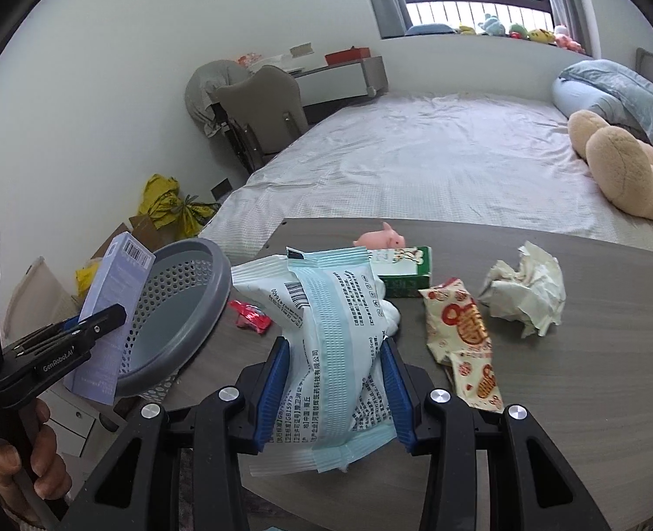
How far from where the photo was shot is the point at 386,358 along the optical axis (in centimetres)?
9.8

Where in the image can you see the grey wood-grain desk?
(575, 399)

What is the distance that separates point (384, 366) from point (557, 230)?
45.9cm

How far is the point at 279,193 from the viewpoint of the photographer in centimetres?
67.5

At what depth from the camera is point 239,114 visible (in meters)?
1.218

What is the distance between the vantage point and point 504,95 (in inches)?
42.19

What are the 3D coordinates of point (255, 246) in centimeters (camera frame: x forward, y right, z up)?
(54.3, -14.6, 4.1)

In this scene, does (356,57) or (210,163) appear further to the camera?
(210,163)

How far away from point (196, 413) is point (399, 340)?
0.171m

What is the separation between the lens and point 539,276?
0.157 m

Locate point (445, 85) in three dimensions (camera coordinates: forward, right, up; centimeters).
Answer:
(124.2, 70.4, 110.6)

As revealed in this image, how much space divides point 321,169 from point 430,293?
2.016 ft

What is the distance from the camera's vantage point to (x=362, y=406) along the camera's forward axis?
0.100 meters

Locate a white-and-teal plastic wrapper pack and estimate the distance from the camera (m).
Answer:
[330,334], 0.101 m

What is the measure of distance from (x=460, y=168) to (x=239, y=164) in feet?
5.255

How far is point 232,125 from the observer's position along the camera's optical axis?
1.340 m

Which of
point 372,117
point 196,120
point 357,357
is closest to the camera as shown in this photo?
point 357,357

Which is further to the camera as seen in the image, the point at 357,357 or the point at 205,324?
the point at 205,324

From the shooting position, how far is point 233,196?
776 millimetres

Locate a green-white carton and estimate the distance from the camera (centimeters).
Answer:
(407,273), 21.2 centimeters
